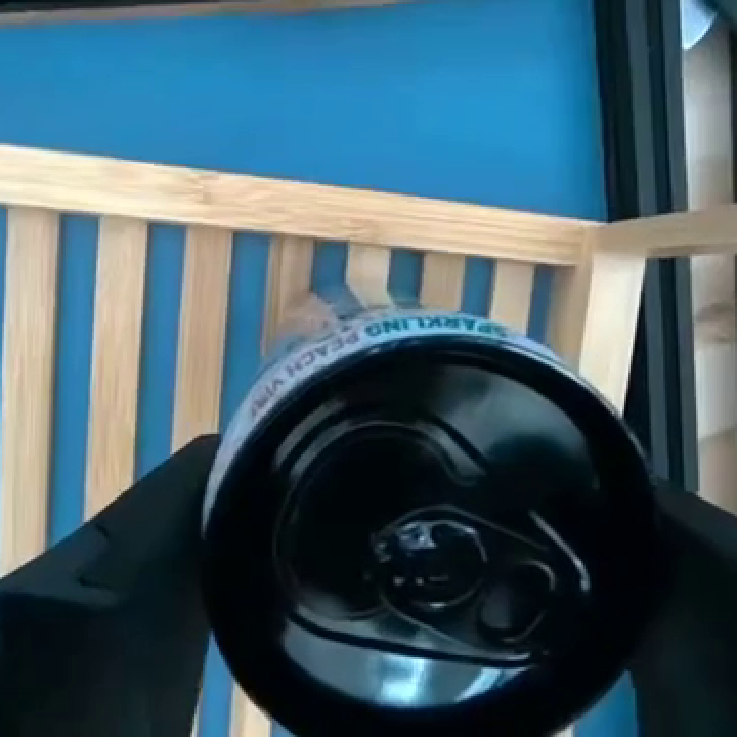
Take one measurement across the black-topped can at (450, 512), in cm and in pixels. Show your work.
True size ≈ 5.5 cm
Edge pixels: (203, 512), (654, 512)
Apparent size = 654 - 203 = 451 px
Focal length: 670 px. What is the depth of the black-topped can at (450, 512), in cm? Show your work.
Distance = focal length · true size / apparent size = 670 · 5.5 / 451 = 8.2 cm
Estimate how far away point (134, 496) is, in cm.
7.8
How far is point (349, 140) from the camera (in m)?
0.217
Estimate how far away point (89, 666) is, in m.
0.048
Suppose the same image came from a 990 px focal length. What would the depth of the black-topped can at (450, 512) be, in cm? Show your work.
Distance = focal length · true size / apparent size = 990 · 5.5 / 451 = 12.1 cm
